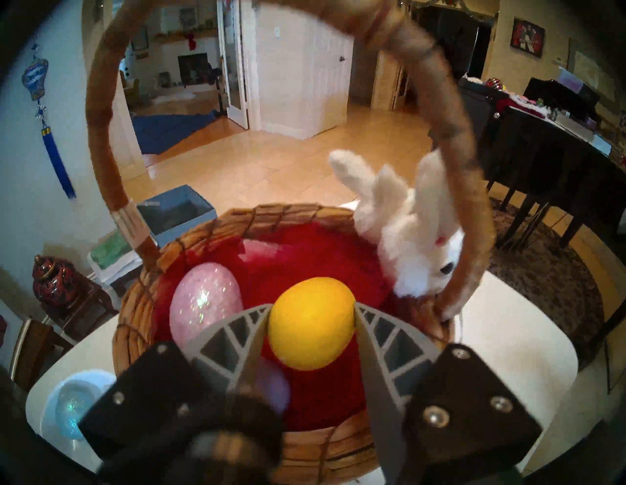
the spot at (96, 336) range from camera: 24.3 centimetres.
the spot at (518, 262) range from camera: 147.2 centimetres.
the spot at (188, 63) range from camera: 412.4 centimetres.
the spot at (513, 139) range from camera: 77.5 centimetres.
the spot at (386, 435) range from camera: 6.4 centimetres.
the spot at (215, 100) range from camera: 398.1 centimetres.
